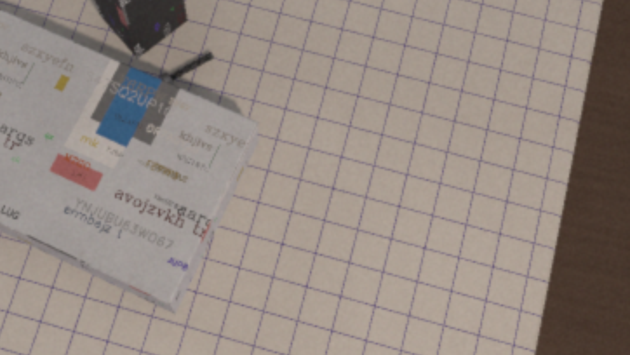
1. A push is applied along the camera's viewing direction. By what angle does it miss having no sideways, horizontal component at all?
15°
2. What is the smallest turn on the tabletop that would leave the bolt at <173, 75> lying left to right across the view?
32°
